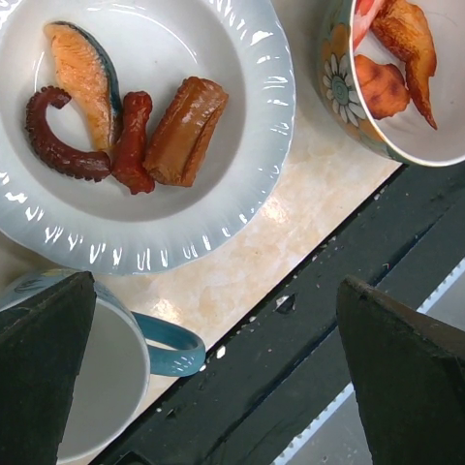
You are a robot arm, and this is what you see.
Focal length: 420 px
**Question:** Could the gripper sweep through the whole left half of the photo and hit the mug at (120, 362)?
**Answer:** yes

**Question:** Which side of the mug is its near side to the gripper, left or right, as the camera sees it?
**Answer:** right

**Question:** To move the white ribbed-rim plate at (106, 232) away from the middle of the image, do I slide it left or right?
**Answer:** left

